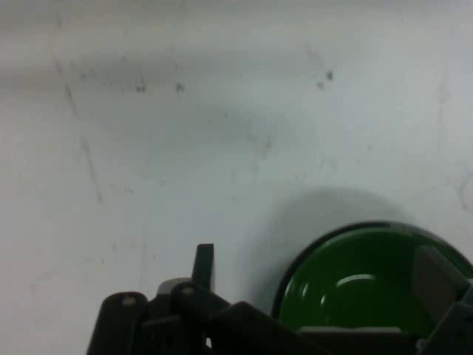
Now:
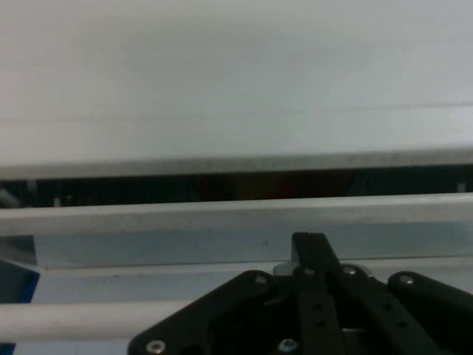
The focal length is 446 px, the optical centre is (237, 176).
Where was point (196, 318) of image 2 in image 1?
on the gripper
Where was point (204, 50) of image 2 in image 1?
out of view
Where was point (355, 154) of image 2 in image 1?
out of view
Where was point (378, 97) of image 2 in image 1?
out of view
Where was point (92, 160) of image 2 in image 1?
out of view
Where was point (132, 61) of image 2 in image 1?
out of view
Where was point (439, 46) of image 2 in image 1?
out of view
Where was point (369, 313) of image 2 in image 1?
on the gripper
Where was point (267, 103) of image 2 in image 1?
out of view
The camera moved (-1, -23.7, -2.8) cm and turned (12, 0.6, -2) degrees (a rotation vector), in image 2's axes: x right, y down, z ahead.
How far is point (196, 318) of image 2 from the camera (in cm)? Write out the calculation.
In image 1: it moves with the camera, so can't triangulate
Depth by eye ≈ 11.2 cm
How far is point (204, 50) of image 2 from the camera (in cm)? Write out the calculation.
In image 1: out of view, so can't triangulate
Depth by eye ≈ 20.1 cm
